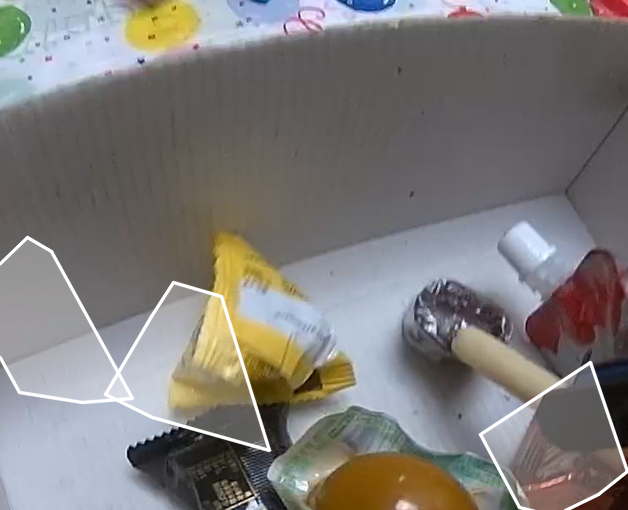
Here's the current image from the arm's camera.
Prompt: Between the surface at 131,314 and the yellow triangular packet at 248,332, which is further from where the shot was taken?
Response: The surface at 131,314.

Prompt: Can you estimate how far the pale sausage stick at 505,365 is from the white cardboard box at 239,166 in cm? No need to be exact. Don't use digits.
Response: Ten centimetres.

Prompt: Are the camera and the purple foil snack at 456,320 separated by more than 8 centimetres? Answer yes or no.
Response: Yes.

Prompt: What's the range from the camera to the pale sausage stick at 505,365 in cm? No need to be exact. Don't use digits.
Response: Eighteen centimetres.

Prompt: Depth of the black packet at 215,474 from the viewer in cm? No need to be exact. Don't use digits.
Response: Seventeen centimetres.

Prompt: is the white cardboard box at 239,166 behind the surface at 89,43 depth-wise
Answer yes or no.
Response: No.

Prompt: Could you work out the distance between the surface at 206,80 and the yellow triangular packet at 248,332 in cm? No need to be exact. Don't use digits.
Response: Seven centimetres.

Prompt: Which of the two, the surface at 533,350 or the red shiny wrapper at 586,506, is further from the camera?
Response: The surface at 533,350.

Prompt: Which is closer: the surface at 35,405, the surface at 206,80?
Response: The surface at 206,80.

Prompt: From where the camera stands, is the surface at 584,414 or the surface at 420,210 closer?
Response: The surface at 584,414.

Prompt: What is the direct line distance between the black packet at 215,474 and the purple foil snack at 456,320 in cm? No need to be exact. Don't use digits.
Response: Nine centimetres.

